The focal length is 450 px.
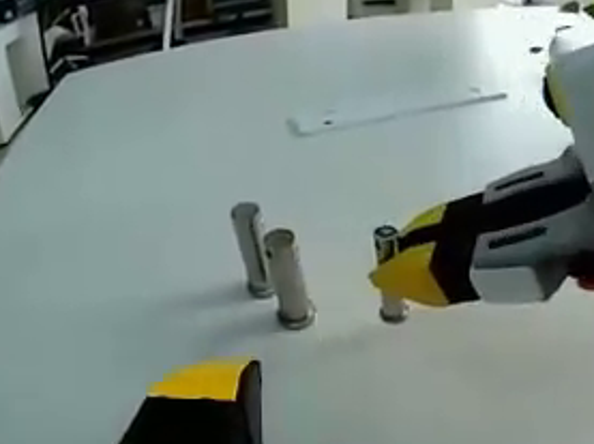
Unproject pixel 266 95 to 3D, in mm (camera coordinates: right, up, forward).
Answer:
(-50, 182, 652)

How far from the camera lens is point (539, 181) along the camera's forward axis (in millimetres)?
198

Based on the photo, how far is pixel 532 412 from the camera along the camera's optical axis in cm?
20.5

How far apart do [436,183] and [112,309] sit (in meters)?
0.30

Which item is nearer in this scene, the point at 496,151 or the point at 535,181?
the point at 535,181

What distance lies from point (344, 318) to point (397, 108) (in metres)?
0.35

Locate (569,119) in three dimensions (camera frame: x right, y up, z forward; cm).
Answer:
(9.5, 3.6, 13.6)

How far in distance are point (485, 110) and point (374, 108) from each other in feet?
0.48

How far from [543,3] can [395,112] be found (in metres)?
3.46

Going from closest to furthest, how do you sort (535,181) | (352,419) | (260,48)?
(535,181), (352,419), (260,48)

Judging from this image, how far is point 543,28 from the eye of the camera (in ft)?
2.96

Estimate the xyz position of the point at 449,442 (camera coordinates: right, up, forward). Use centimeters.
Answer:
(6.9, -11.6, 20.5)

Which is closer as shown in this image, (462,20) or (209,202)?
(209,202)

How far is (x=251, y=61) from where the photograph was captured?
2.694ft

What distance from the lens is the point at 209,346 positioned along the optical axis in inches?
11.30

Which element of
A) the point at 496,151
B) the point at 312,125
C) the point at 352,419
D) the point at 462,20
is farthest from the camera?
the point at 462,20

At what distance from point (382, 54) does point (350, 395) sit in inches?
26.65

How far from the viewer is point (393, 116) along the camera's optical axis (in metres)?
0.54

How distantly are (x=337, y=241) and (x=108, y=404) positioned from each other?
0.21 m

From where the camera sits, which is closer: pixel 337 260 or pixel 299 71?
pixel 337 260

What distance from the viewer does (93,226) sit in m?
0.42

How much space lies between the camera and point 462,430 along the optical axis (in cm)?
20.9

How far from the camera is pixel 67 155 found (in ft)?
1.87
